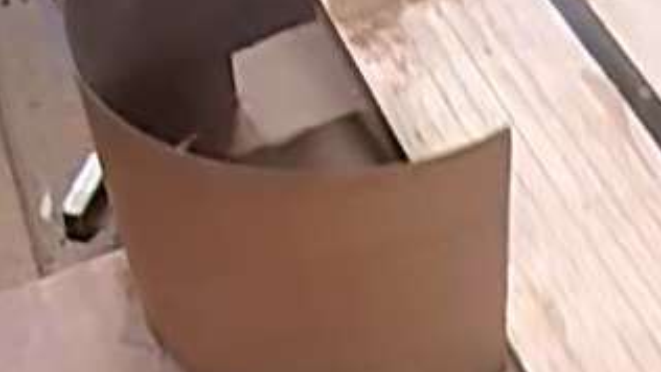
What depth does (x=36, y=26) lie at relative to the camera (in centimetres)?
118.9

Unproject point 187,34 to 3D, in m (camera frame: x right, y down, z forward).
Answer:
(-0.100, -0.105, 0.917)

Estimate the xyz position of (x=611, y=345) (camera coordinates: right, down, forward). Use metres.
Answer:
(0.172, 0.097, 0.833)

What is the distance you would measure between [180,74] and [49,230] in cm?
19.9

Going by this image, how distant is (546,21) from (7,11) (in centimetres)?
49.9

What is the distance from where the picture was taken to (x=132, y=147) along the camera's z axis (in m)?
0.703

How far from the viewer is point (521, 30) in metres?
1.009

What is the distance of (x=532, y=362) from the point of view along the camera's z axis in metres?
0.819

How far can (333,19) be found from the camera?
3.239 feet

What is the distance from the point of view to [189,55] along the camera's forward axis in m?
0.928

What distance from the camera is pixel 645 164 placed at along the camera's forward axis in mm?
926

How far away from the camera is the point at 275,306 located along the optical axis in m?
0.769

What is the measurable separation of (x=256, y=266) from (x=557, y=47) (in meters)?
0.352

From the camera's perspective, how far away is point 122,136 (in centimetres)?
70.0

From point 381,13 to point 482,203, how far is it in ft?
1.083

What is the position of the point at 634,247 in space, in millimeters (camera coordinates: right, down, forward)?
(198, 40, 883)
